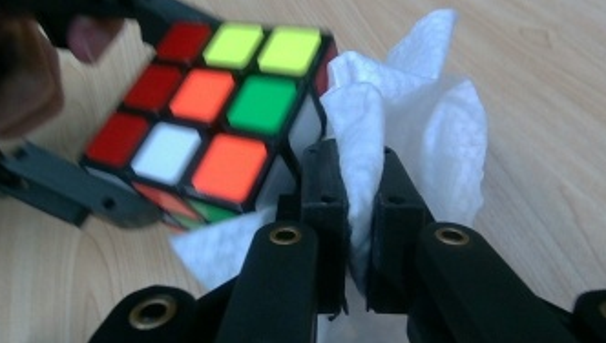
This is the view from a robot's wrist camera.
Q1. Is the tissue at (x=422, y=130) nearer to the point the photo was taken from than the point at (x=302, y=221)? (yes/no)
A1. no

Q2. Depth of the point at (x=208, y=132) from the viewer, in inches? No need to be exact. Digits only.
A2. 4

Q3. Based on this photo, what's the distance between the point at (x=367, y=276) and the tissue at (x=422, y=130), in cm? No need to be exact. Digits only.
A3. 5

